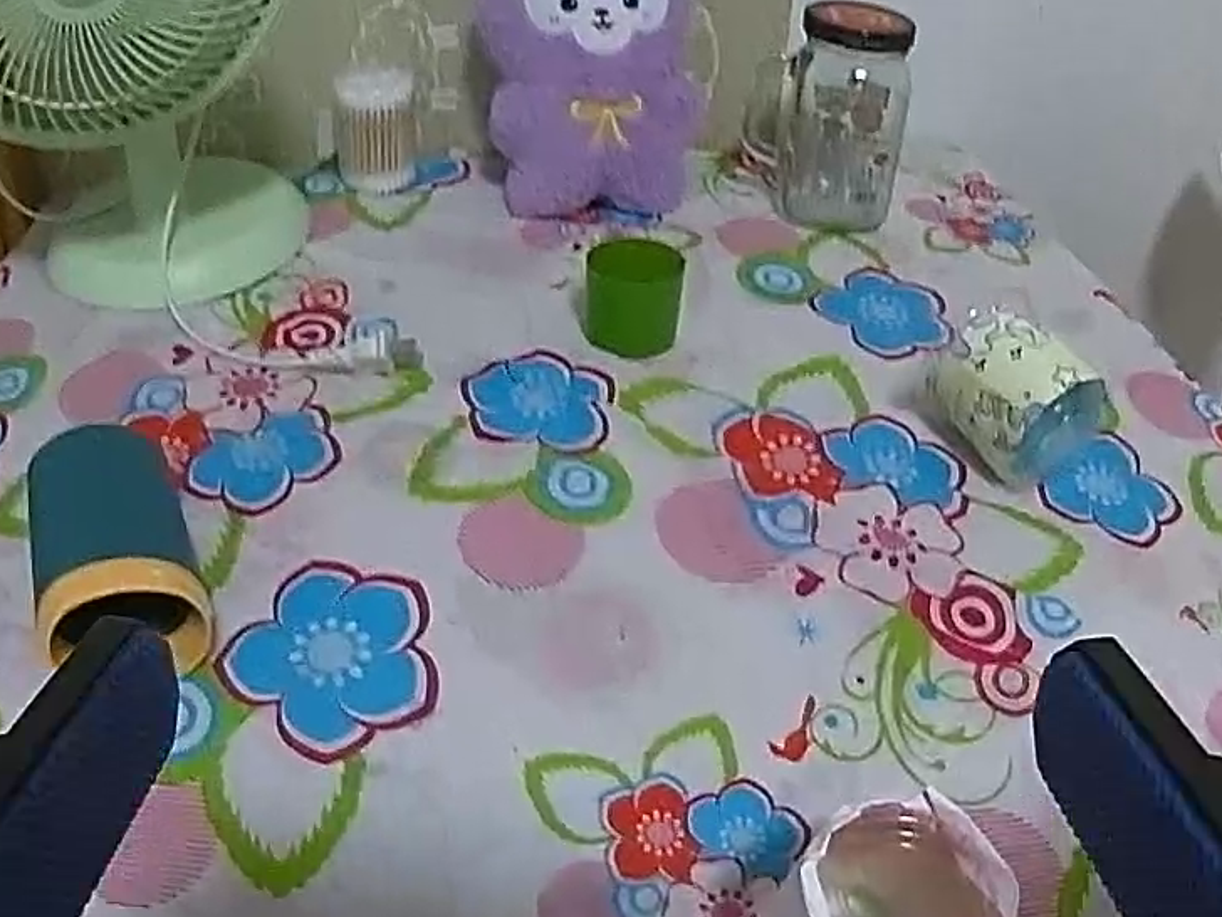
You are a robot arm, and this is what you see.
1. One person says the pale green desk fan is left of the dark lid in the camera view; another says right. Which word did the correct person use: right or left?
left
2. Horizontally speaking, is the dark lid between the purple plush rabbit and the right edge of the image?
yes
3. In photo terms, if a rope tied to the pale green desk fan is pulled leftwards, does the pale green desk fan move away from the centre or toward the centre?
away from the centre
